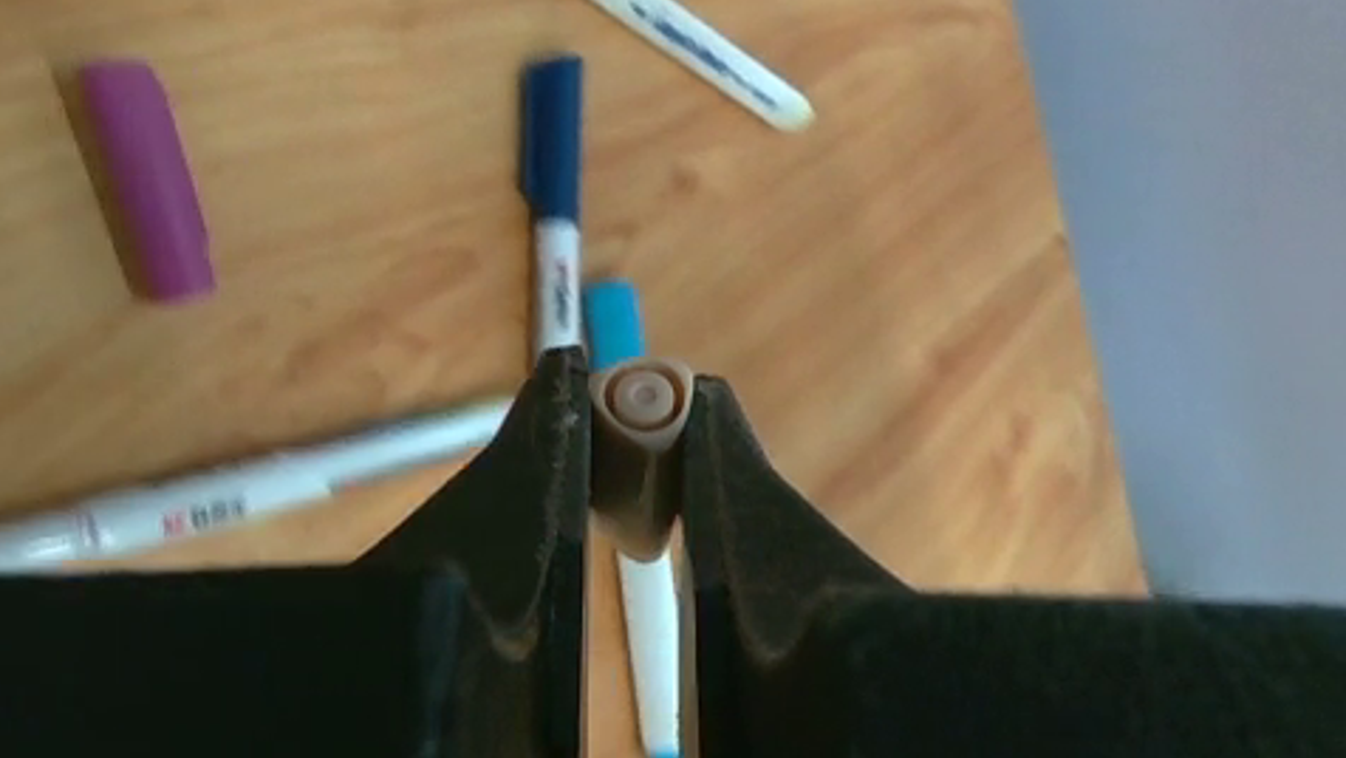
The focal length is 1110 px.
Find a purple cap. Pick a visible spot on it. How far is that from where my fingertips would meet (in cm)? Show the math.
Where the fingertips would meet: at (639, 391), depth ≈ 14.9 cm
Purple cap: at (128, 103), depth ≈ 18.4 cm
Ahead = object depth - fingertip depth = 18.4 - 14.9 = 3.5 cm
Right of the fingertips ≈ -8.6 cm
Down from the fingertips ≈ -4.4 cm
Straight-line distance = sqrt(ahead^2 + right^2 + down^2) = sqrt(3.5^2 + (-8.6)^2 + (-4.4)^2) = 10.3 cm
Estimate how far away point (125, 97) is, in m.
0.184
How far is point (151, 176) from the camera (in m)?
0.187
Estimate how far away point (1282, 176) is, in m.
0.519
